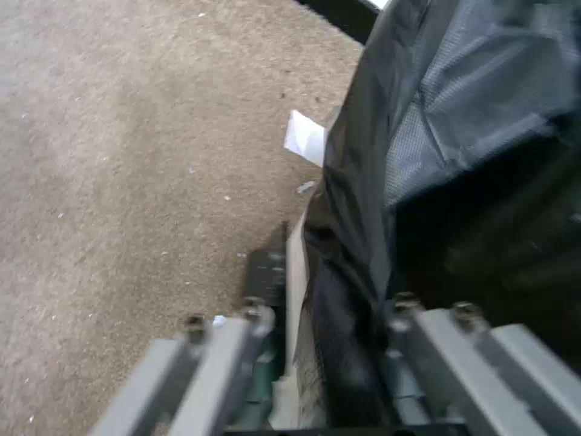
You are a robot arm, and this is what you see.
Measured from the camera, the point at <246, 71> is 414 mm away.
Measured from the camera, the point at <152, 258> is 315 mm away.
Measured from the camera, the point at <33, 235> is 281 mm away.
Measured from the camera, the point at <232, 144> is 381 mm away.
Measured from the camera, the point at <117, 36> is 361 mm away.
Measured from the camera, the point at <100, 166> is 319 mm away.
